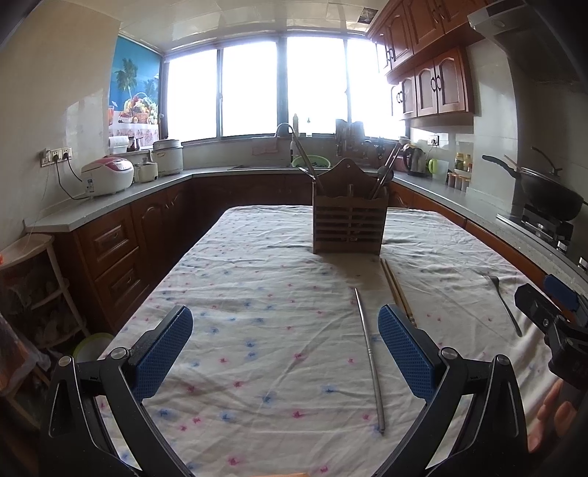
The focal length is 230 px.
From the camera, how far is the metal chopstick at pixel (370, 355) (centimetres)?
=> 21.2 cm
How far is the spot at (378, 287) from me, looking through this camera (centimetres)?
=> 33.3 cm
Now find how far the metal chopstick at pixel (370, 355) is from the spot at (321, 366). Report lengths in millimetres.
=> 56 mm
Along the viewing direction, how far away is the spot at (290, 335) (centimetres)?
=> 24.9 cm
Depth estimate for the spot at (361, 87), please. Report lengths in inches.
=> 71.9 in
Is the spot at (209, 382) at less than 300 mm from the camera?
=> yes
